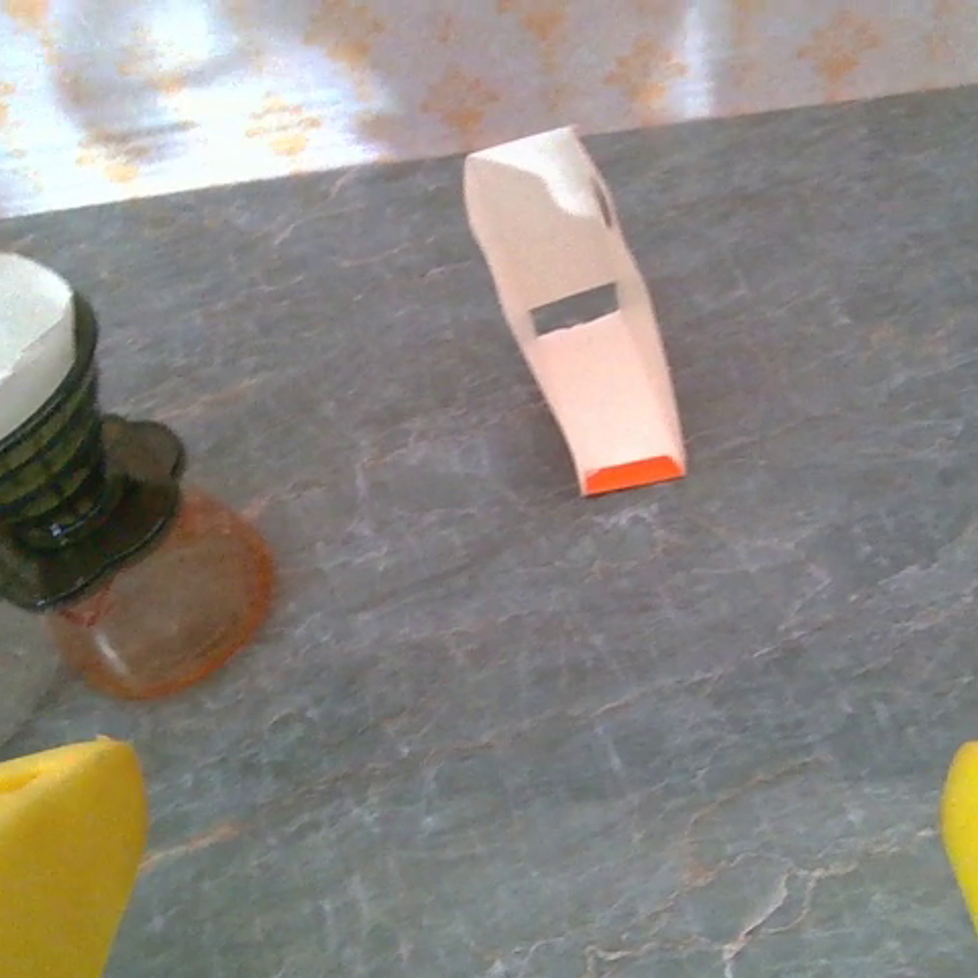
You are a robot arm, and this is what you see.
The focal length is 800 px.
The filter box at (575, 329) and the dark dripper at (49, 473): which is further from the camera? the filter box
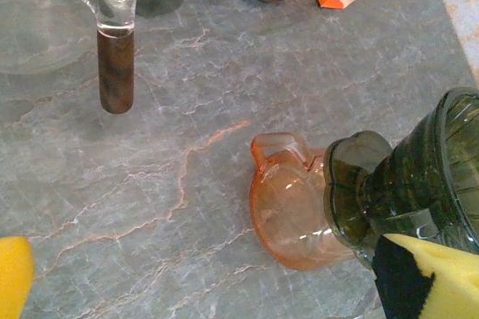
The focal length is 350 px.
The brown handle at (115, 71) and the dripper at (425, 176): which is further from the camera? the brown handle
